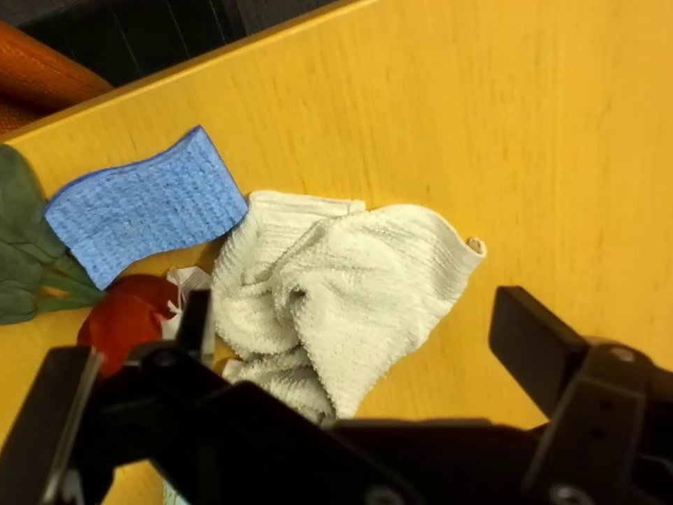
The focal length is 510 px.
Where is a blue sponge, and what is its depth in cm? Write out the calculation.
Pixel: (146, 207)
Endpoints: (64, 245), (228, 172)
Span in the image = sqrt((228 - 64)**2 + (245 - 172)**2) = 180 px
Real span ~ 10.8 cm
Distance from the camera = focal length * real span / span in the image = 510 * 10.8 / 180 = 30.6 cm
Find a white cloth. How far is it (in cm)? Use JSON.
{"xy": [355, 281], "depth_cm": 34.9}
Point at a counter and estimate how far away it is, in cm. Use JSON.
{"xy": [571, 140], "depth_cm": 36.9}
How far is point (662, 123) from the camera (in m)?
0.377
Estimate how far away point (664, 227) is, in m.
0.427
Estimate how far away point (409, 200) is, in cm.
36.8
